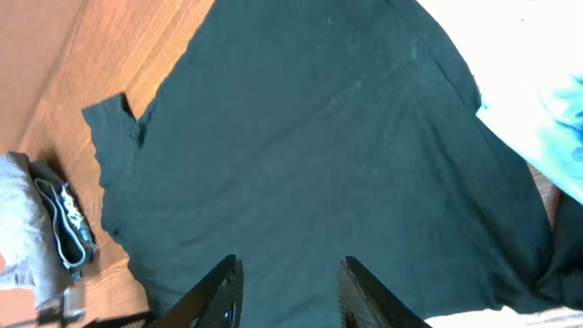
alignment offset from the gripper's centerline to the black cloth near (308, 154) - 0.7 inches right, then 1.7 inches down
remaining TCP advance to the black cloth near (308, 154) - 7.8 inches
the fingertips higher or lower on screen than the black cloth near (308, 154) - lower
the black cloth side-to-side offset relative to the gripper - 0.7 inches right
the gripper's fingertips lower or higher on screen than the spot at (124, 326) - higher
